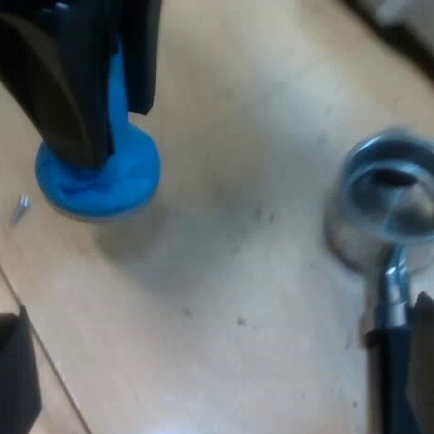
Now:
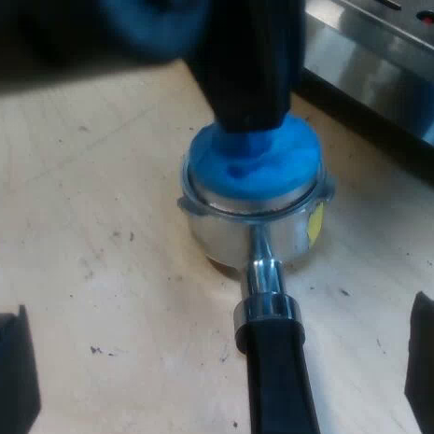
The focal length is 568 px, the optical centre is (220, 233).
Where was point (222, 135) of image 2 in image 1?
moved
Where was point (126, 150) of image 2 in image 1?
[267, 127]
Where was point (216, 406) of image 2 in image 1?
[338, 385]
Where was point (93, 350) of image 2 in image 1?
[239, 320]
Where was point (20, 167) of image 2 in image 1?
[171, 131]
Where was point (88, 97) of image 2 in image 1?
[231, 62]
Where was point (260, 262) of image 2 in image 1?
[392, 272]
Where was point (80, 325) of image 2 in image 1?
[228, 296]
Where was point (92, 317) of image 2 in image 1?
[238, 290]
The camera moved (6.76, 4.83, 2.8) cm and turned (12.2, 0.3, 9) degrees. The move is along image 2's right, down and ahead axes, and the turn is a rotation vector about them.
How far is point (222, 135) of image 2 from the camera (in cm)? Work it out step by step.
Same point in image 1: it moved, so can't triangulate
Depth ~ 20.7 cm
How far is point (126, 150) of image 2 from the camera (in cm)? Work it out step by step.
Same point in image 1: (267, 127)
Lens distortion: small
Corrected for the turn = (267, 127) rotated by (-12.2, -0.3, -9) degrees = (256, 243)
Parallax in x = 256 - 126 = 130 px
Pixels from centre = 256 - 220 = 36 px
Depth = (focal length * move right - pixels from centre * move ahead) / parallax = (568 * 6.76 - 36 * 2.8) / 130 = (3839.68 - 100.8) / 130 = 3738.88 / 130 = 28.8 cm
